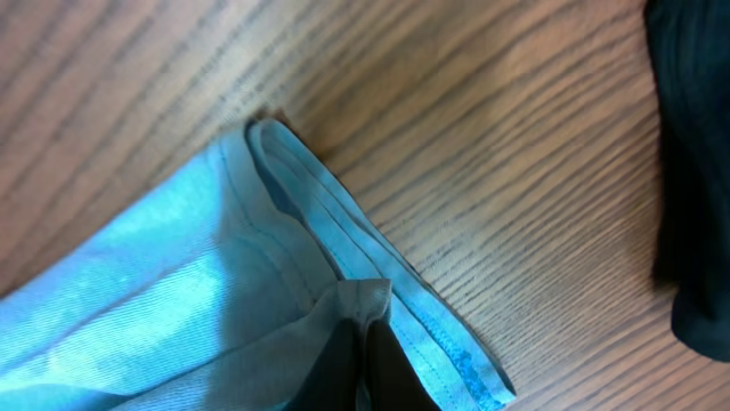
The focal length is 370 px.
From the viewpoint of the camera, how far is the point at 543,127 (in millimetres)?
137

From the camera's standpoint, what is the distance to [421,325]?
163 millimetres

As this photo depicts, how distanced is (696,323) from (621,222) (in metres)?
0.049

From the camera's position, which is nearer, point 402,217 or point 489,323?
point 402,217

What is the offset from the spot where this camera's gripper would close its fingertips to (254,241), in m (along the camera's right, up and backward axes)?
(-0.040, 0.021, -0.045)

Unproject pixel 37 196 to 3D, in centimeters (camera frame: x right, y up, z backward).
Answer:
(-11.6, 0.3, -13.1)

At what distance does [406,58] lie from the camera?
125 millimetres

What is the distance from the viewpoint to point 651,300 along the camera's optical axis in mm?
171

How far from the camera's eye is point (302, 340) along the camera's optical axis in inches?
5.89

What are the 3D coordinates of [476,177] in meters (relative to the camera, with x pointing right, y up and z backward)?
(0.044, 0.010, -0.142)

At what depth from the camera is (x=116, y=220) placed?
0.135m

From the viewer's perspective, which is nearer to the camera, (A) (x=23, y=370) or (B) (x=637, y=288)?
(A) (x=23, y=370)

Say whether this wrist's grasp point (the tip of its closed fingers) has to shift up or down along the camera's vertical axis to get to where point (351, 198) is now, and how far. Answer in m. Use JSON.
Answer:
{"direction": "up", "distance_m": 0.037}

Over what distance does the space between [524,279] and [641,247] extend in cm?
5.3

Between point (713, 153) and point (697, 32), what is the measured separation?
4.2cm

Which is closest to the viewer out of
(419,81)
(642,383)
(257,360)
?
(419,81)

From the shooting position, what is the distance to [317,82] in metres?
0.125

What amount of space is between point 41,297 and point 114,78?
0.294ft

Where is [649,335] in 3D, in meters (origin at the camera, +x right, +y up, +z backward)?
(0.140, -0.064, -0.178)

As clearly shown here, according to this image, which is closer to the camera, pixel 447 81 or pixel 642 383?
pixel 447 81

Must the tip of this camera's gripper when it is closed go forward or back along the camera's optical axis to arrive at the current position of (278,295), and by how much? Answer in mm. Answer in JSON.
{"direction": "forward", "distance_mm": 53}

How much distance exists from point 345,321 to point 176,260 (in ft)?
0.277

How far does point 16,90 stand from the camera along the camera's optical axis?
0.388 ft

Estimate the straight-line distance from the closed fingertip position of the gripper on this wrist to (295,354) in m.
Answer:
0.068

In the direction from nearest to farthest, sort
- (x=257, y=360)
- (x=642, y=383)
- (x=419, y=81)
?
(x=419, y=81), (x=257, y=360), (x=642, y=383)

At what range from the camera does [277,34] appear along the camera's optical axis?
11.9 centimetres

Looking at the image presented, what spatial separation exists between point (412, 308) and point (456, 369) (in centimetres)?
4.0
